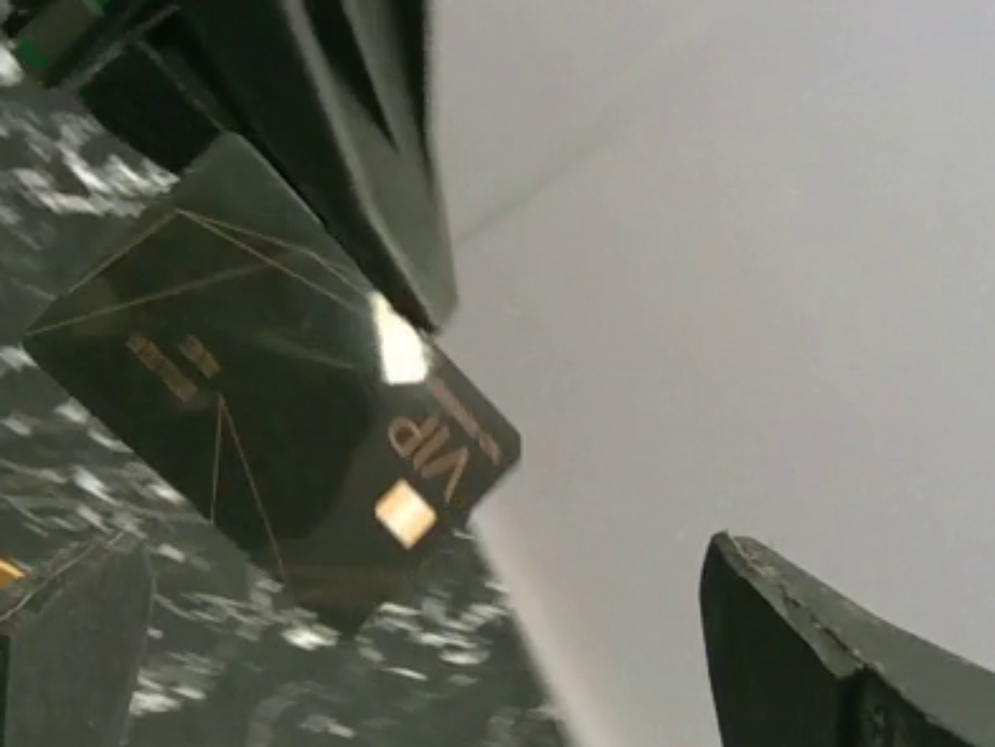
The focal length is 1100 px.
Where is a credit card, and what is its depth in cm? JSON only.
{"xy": [232, 351], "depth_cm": 19.9}
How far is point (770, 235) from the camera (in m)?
0.678
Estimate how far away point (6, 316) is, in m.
0.580
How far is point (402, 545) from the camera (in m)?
0.214
